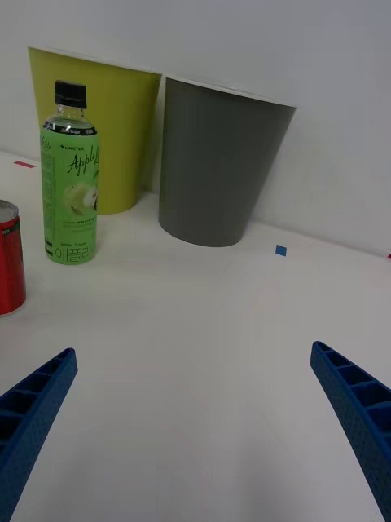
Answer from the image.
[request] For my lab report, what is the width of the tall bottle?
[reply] 6.3 centimetres
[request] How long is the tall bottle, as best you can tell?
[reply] 20.7 centimetres
